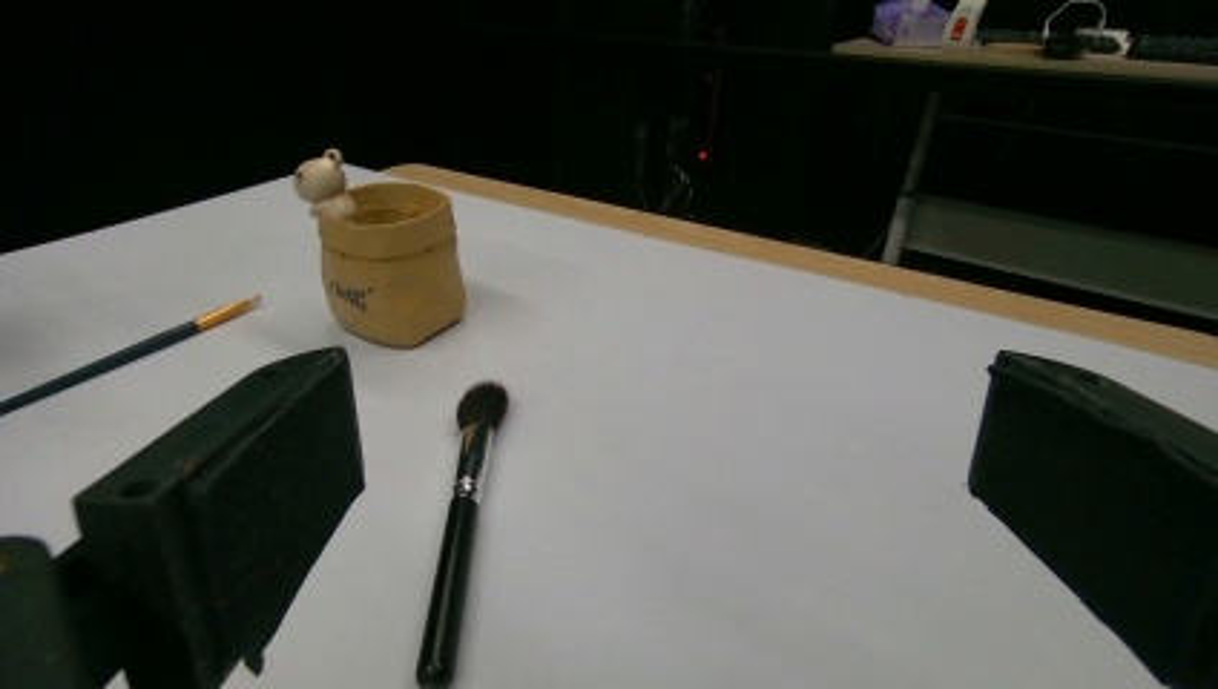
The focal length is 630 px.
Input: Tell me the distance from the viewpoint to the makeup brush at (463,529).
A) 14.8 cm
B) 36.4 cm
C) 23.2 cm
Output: C) 23.2 cm
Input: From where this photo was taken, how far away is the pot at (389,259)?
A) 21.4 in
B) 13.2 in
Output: B) 13.2 in
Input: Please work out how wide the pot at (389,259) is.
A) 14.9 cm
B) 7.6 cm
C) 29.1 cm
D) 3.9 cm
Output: B) 7.6 cm
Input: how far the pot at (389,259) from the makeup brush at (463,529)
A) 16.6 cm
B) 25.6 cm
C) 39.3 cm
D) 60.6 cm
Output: A) 16.6 cm
